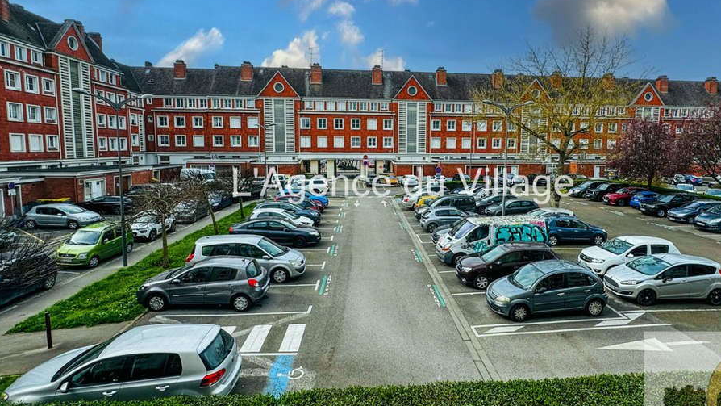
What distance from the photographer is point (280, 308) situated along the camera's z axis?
47.6 feet

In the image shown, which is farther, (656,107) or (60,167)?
(656,107)

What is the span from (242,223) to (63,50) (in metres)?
33.5

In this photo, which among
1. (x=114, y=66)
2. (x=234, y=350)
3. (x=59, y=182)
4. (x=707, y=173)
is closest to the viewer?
(x=234, y=350)

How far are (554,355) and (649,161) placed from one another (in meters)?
29.3

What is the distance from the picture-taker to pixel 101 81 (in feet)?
163

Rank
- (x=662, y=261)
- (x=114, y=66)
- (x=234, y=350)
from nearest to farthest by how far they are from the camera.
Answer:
(x=234, y=350) < (x=662, y=261) < (x=114, y=66)

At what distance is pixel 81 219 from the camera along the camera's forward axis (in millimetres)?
29496

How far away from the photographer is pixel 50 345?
1235cm

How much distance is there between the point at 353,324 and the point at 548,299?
5.77 m

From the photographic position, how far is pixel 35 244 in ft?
45.8

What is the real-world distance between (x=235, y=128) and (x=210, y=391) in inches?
2133

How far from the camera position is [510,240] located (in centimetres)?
1738

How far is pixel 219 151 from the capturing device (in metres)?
59.8

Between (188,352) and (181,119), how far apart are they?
5652cm

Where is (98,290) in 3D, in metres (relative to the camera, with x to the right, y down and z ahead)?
(-9.55, 3.20, 17.31)

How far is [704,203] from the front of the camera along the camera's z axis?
87.0 ft

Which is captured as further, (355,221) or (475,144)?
(475,144)

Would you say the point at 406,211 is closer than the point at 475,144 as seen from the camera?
Yes

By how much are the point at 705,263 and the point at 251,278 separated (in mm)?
14825

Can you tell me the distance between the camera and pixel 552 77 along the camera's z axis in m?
37.4

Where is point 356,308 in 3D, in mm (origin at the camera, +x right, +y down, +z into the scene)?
(-86, 3363, 14238)

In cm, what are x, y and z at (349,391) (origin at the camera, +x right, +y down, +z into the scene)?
(-14, 292, 699)
